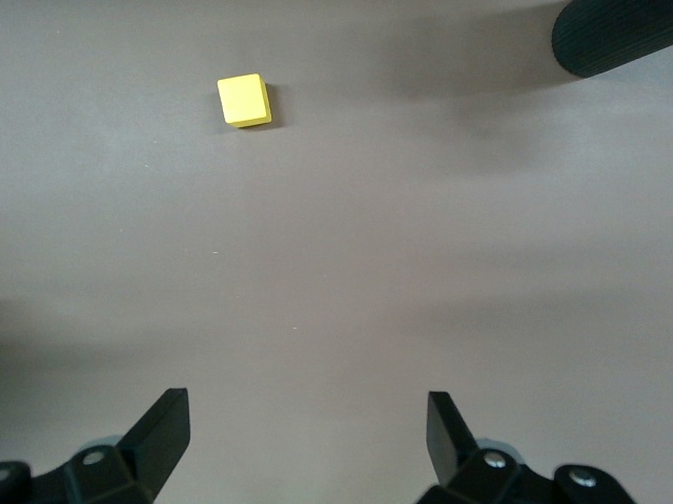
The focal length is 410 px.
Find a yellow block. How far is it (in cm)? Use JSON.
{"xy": [242, 101], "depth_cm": 47.1}
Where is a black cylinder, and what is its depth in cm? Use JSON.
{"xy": [616, 37], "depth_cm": 39.6}
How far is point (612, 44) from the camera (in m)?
0.41
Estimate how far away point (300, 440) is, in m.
0.61
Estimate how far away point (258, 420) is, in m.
0.61
